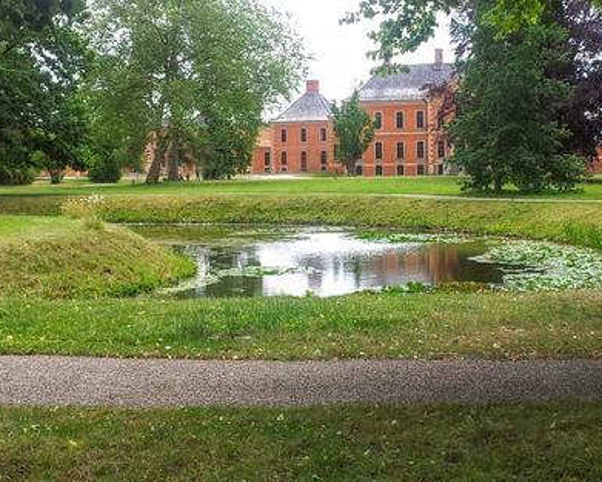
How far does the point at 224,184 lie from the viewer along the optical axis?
51756mm

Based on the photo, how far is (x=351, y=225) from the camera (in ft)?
112

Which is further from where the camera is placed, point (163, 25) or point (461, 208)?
point (163, 25)

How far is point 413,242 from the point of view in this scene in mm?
26131

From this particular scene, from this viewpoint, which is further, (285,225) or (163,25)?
(163,25)

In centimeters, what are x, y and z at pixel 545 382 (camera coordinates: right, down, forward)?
(202, 116, 677)

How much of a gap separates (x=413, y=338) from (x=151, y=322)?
319cm

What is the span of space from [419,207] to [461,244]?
8.03 metres

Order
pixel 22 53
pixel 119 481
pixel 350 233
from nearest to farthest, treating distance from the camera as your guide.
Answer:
pixel 119 481, pixel 350 233, pixel 22 53

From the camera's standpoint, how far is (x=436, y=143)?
78103mm

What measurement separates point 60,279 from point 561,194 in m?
23.5

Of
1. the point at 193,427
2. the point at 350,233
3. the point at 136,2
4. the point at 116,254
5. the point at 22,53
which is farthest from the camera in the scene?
the point at 136,2

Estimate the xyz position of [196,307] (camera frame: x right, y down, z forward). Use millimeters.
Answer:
(-1437, 900, 11565)

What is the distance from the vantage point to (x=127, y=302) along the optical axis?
1239 centimetres

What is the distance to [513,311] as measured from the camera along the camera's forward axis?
10306 millimetres

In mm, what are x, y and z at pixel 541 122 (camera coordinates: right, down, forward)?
(10415, -5130, 34761)

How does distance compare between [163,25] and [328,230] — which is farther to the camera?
[163,25]

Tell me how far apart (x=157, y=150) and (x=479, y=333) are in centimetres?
4554

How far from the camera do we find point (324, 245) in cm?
2548

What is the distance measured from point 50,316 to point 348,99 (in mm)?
63197

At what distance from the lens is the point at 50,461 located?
16.9 ft

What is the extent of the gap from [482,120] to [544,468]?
3176 cm

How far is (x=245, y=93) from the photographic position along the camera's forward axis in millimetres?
48961
